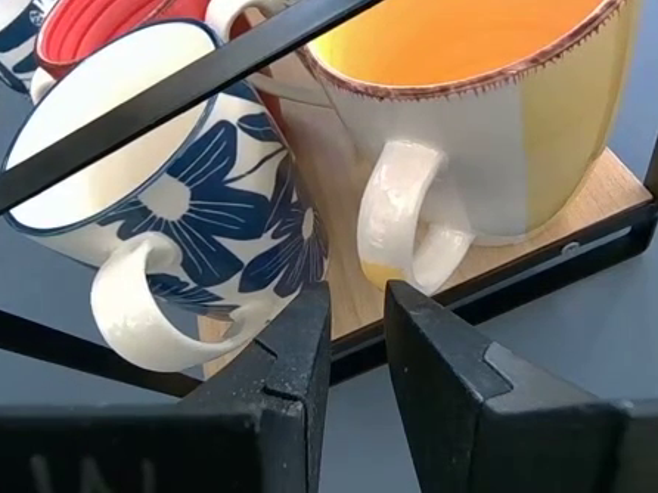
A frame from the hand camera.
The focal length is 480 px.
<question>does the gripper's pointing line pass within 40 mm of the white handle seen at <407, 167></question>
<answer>Yes</answer>
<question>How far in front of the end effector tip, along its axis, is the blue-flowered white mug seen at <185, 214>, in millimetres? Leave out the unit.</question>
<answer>39</answer>
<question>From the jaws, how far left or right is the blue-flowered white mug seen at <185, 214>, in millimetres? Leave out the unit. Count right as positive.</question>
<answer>-52</answer>
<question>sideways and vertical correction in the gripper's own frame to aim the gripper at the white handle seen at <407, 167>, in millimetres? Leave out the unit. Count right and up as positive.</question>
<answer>[15, 21]</answer>
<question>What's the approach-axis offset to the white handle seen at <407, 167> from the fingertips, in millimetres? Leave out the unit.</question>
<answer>50</answer>
